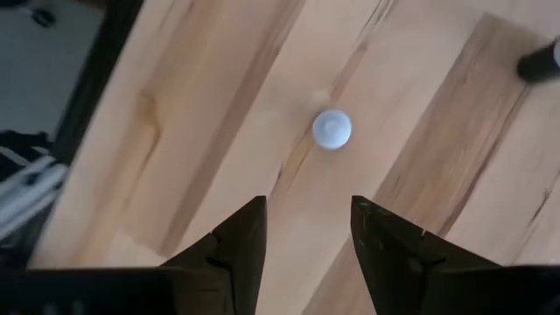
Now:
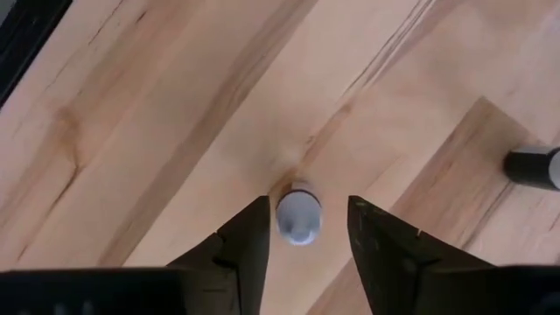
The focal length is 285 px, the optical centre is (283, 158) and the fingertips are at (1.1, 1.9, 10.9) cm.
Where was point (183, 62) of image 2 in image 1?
[226, 34]
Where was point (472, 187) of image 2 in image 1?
[489, 95]
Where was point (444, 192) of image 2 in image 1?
[463, 105]
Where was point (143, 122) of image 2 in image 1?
[201, 87]
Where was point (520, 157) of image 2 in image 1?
[533, 59]
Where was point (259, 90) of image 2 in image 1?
[288, 45]
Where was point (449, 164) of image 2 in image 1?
[463, 80]
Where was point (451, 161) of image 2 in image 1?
[464, 77]
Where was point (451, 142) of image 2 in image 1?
[462, 59]
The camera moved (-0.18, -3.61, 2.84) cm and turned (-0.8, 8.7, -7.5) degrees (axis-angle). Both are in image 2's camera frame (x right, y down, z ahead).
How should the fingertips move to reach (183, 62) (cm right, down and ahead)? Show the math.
Match in image 1: (226, 34)
Lens distortion: small
Corrected for the turn = (226, 34) rotated by (0.8, -8.7, 7.5) degrees = (197, 15)
Parallax in y = 15 − 62 = -47 px
Pixels from centre = 15 − 158 = -143 px
Depth = (focal length × move down − pixels from centre × move ahead) ÷ parallax = (285 × (-3.61) − (-143) × 2.84) ÷ (-47) = (-1028.85 − (-406.12)) ÷ (-47) = -622.73 ÷ (-47) = 13.2 cm
Right of the camera = (x − centre x) × depth ÷ focal length = (183 − 283) × 13.2 ÷ 285 = -4.6 cm
Down from the camera = (y − centre y) × depth ÷ focal length = (62 − 158) × 13.2 ÷ 285 = -4.4 cm
From the fingertips = (right, down, depth) − fingertips = (-4.6, -4.4, 13.2) − (1.1, 1.9, 10.9) = (-5.7, -6.3, 2.3) cm
Is that point where the fingertips would close? no
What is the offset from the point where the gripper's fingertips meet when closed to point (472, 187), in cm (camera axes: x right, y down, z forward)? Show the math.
Match in image 1: (489, 95)
Lens distortion: small
Corrected for the turn = (489, 95) rotated by (0.8, -8.7, 7.5) degrees = (436, 119)
Parallax in y = 119 − 187 = -68 px
Pixels from centre = 119 − 158 = -39 px
Depth = (focal length × move down − pixels from centre × move ahead) ÷ parallax = (285 × (-3.61) − (-39) × 2.84) ÷ (-68) = (-1028.85 − (-110.76)) ÷ (-68) = -918.09 ÷ (-68) = 13.5 cm
Right of the camera = (x − centre x) × depth ÷ focal length = (472 − 283) × 13.5 ÷ 285 = 9.0 cm
Down from the camera = (y − centre y) × depth ÷ focal length = (187 − 158) × 13.5 ÷ 285 = 1.4 cm
From the fingertips = (right, down, depth) − fingertips = (9.0, 1.4, 13.5) − (1.1, 1.9, 10.9) = (7.9, -0.5, 2.6) cm
Is that point where the fingertips would close? no
